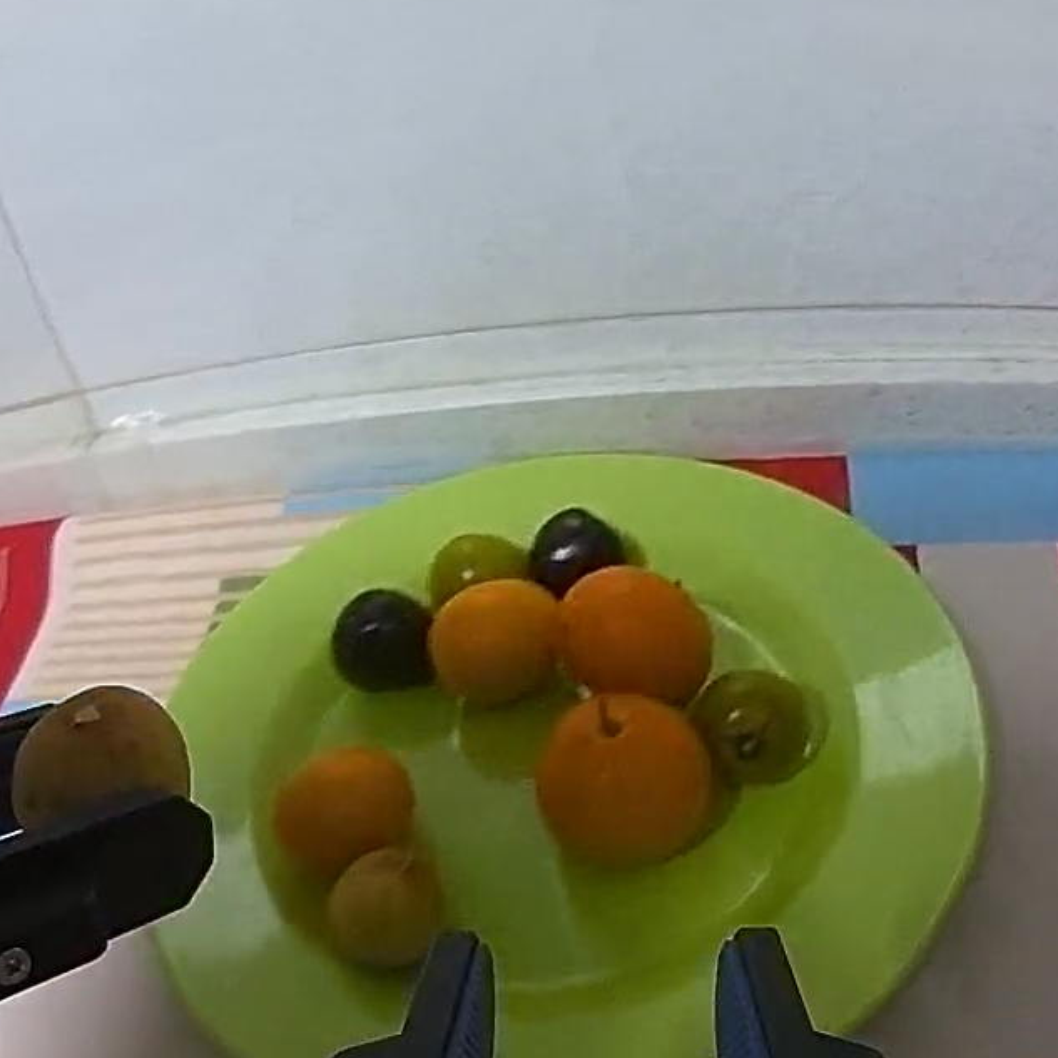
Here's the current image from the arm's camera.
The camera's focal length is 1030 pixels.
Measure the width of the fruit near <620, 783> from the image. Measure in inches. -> 1.6 inches.
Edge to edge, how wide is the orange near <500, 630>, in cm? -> 3.4 centimetres.
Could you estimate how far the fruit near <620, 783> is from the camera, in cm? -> 22.3 centimetres.
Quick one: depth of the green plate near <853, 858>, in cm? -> 22.4 centimetres.
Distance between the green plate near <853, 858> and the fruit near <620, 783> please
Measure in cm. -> 5.5 centimetres.
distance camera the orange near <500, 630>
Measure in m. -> 0.266 metres.
